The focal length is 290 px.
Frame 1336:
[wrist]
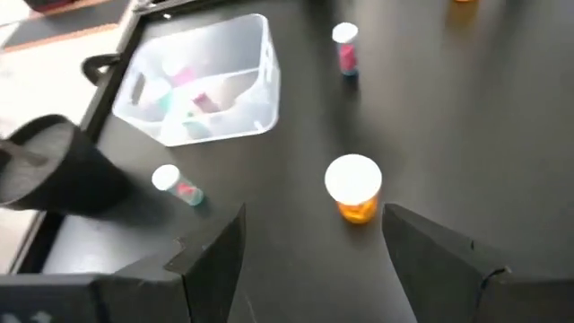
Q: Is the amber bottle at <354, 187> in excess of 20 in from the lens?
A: Nope
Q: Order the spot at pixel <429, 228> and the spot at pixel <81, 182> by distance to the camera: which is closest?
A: spot at pixel <429, 228>
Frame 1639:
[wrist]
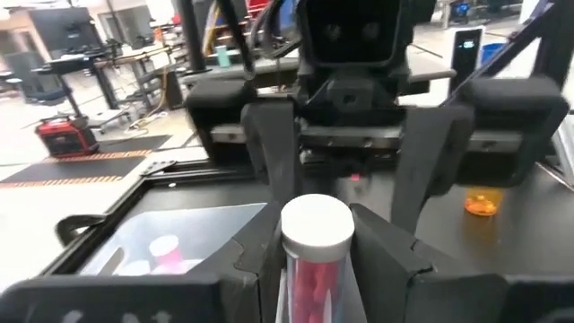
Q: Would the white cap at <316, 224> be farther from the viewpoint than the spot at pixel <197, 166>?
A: Nope
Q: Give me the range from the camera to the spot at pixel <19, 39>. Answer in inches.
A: 132
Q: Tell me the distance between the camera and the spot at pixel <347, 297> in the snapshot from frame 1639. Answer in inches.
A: 12
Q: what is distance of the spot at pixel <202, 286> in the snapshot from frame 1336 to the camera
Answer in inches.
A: 3
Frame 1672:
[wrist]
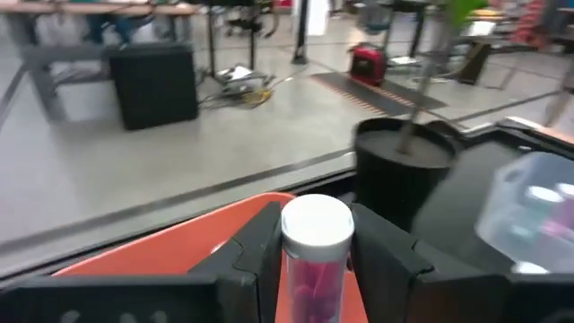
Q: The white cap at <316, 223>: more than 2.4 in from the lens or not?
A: Yep
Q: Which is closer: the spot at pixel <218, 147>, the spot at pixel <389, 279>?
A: spot at pixel <389, 279>
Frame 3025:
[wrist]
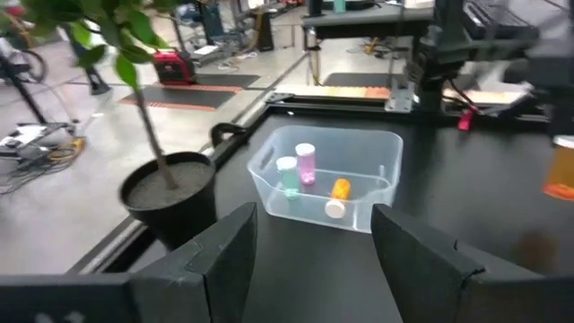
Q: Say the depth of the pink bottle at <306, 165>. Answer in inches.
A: 18
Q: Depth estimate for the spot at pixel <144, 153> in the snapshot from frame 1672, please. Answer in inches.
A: 77
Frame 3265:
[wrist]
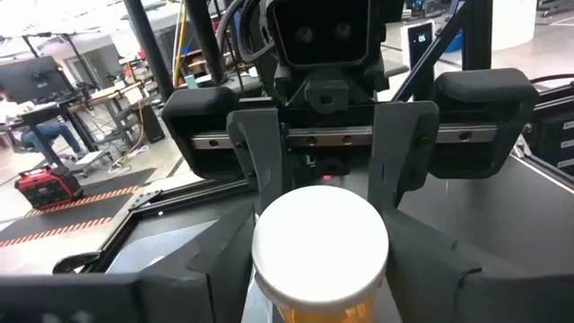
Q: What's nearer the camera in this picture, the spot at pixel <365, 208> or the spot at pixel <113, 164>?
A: spot at pixel <365, 208>
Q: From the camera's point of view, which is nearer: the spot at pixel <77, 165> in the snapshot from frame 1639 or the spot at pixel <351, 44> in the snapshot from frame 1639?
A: spot at pixel <351, 44> in the snapshot from frame 1639
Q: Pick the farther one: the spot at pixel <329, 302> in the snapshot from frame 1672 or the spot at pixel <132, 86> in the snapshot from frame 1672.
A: spot at pixel <132, 86> in the snapshot from frame 1672
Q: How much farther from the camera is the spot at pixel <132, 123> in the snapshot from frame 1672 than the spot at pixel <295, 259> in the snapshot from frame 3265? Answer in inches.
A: 82
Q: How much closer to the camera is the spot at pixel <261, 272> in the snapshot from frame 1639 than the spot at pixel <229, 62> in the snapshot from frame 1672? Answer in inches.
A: 135
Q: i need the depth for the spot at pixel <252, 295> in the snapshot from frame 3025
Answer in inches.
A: 13
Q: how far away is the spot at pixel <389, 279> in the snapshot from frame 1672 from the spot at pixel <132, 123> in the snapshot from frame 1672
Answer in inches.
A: 97
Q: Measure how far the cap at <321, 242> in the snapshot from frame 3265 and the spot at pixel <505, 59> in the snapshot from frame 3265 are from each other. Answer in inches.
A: 159
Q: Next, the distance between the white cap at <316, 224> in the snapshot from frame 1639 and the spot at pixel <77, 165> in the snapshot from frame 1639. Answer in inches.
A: 138
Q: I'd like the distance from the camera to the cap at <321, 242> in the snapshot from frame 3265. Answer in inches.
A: 4
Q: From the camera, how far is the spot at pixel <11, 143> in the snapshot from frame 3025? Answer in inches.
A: 94
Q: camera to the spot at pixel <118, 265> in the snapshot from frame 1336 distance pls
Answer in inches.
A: 13
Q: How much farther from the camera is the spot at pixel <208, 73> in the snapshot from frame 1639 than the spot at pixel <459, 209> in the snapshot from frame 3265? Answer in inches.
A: 18
